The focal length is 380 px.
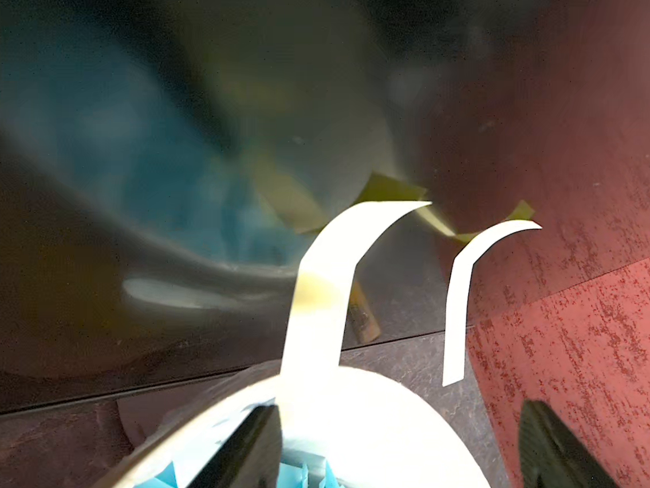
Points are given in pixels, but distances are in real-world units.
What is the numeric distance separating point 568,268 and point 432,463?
15.8 centimetres

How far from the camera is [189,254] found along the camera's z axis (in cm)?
10.7

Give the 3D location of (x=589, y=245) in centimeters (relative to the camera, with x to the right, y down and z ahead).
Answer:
(15.7, 0.1, 20.4)

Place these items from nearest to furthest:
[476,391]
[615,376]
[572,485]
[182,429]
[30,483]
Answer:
1. [572,485]
2. [182,429]
3. [30,483]
4. [615,376]
5. [476,391]

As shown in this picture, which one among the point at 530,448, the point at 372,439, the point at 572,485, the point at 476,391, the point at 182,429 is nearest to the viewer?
the point at 572,485

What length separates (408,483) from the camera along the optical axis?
26.4 centimetres

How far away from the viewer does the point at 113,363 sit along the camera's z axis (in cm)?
18.6

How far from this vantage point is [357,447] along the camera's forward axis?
27.5 cm

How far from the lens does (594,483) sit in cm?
6.3

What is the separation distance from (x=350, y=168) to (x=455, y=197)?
4.1 cm

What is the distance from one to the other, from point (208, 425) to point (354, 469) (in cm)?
17.0

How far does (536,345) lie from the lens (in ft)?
2.512

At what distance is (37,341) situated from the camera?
139mm

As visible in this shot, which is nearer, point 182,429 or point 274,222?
point 274,222

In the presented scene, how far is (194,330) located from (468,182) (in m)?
0.125

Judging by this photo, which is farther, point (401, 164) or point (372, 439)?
point (372, 439)

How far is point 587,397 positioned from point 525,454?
78.4cm

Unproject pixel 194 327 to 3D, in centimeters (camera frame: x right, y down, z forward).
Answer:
(-4.9, 2.9, 16.8)

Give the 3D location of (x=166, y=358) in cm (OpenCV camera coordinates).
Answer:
(-7.0, 4.8, 20.3)

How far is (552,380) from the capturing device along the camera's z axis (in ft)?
2.419

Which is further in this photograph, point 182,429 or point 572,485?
point 182,429

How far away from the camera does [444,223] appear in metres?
0.124

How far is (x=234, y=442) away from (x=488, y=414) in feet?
2.960
